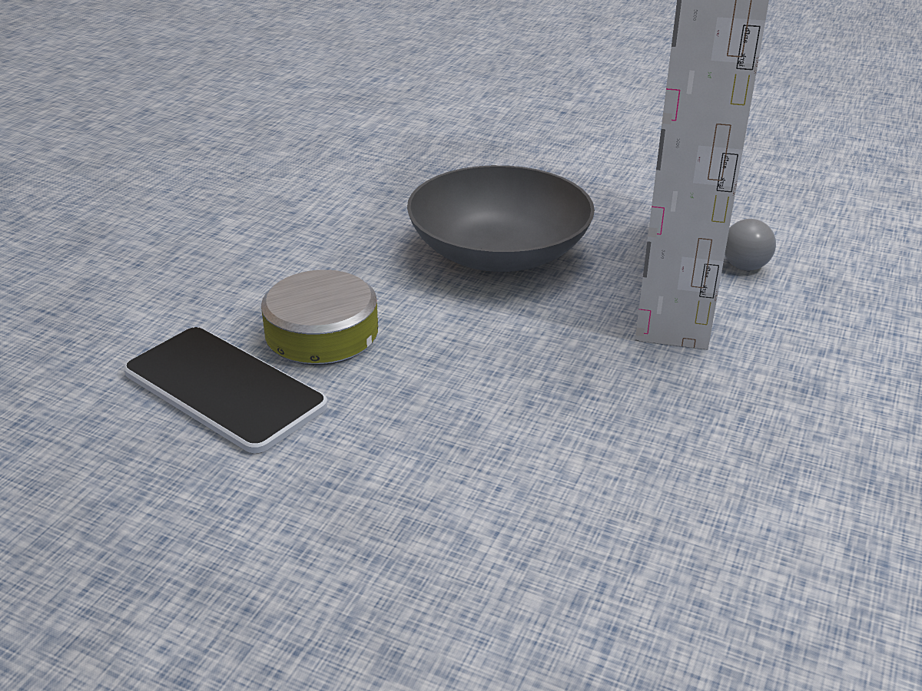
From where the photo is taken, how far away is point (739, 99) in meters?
0.653

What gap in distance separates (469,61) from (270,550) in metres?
0.832

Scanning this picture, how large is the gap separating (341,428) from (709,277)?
0.919 ft

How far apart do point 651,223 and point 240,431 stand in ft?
1.030

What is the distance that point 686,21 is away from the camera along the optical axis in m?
0.633

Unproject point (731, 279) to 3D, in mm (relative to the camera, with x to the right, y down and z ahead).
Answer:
(223, -55, 847)

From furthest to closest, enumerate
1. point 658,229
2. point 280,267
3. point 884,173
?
point 884,173 → point 280,267 → point 658,229

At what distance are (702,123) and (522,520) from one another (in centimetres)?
28.1

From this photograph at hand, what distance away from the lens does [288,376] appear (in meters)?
0.721

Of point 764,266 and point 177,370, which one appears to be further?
point 764,266

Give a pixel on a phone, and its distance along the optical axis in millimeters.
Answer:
(227, 388), 709 millimeters

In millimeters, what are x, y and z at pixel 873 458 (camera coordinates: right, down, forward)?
(268, 73, 665)

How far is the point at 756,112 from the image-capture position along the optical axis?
1.139 metres

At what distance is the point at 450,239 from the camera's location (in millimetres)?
891

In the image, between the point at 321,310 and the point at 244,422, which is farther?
the point at 321,310

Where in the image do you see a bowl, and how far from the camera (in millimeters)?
(500, 216), 921 millimeters

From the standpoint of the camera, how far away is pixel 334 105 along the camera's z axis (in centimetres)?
115.1

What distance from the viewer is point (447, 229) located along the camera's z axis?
897 mm

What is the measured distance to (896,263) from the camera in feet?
2.851
